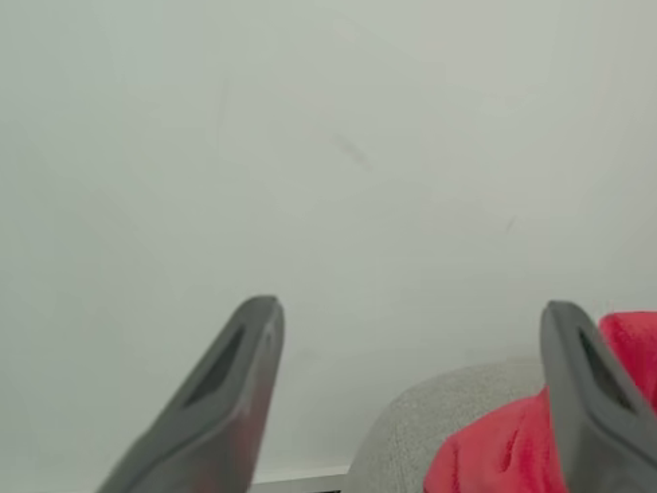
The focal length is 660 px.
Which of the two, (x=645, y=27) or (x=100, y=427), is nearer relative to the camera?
(x=645, y=27)

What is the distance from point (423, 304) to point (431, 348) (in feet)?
0.179

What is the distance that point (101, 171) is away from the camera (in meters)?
0.595

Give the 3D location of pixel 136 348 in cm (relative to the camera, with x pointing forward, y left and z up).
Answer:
(66.0, 18.6, -10.1)

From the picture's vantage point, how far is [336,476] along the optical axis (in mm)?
732

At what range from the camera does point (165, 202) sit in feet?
1.996

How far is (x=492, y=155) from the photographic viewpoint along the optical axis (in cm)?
60.7

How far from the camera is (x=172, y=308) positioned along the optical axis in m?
0.646

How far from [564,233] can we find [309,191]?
0.259m

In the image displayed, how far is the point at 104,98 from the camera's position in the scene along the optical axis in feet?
1.880

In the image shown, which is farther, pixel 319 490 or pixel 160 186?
pixel 319 490

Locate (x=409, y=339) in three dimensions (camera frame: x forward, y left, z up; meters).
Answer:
(0.675, -0.082, -0.098)

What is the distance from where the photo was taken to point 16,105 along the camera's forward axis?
571 millimetres

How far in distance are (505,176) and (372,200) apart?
0.426ft

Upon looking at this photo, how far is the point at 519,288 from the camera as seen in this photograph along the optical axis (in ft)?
2.169

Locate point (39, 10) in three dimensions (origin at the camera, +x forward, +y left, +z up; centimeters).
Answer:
(54.7, 22.3, 18.3)

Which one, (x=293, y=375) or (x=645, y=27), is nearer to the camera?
(x=645, y=27)

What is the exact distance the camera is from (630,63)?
57.9 centimetres

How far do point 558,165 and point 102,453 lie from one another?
0.547 metres

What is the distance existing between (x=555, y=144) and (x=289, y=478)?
460 mm

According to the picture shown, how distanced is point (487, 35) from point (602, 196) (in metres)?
0.199
